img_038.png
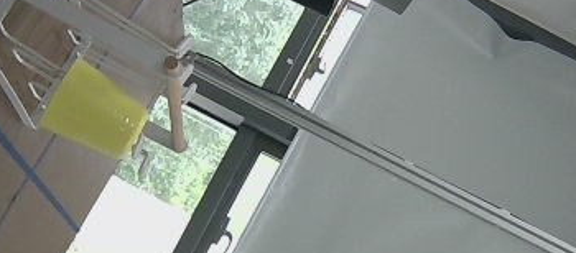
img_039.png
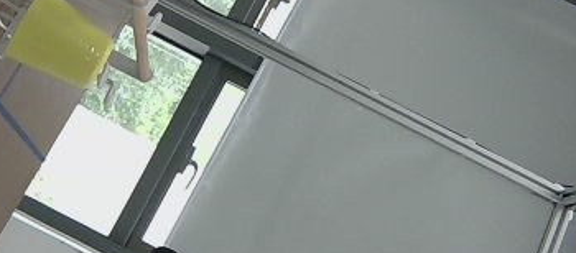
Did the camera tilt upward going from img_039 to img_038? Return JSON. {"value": "yes"}
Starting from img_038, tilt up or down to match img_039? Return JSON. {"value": "down"}
